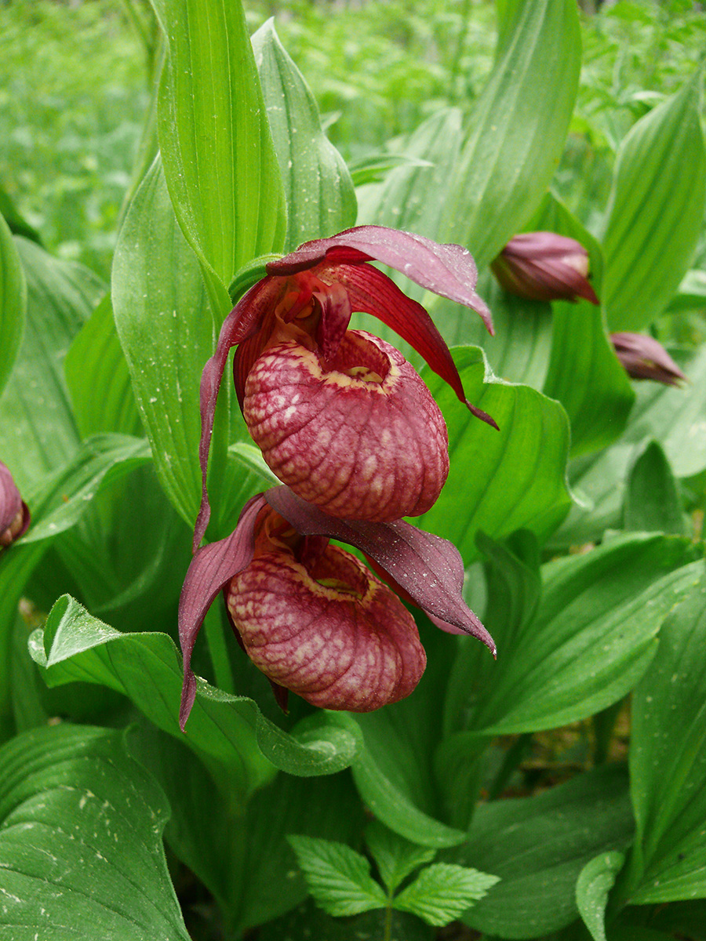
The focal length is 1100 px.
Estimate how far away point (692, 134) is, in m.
0.486
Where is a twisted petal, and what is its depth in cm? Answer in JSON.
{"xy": [399, 256], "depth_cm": 25.9}
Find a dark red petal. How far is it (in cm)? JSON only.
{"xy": [213, 375], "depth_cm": 28.1}
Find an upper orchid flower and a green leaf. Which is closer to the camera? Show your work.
Upper orchid flower: pixel (344, 372), depth ≈ 28.5 cm
Green leaf: pixel (164, 336), depth ≈ 35.7 cm
Compare the depths: 28.5 < 35.7
Closer to the camera: upper orchid flower
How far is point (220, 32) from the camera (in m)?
0.300
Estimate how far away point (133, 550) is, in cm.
47.1
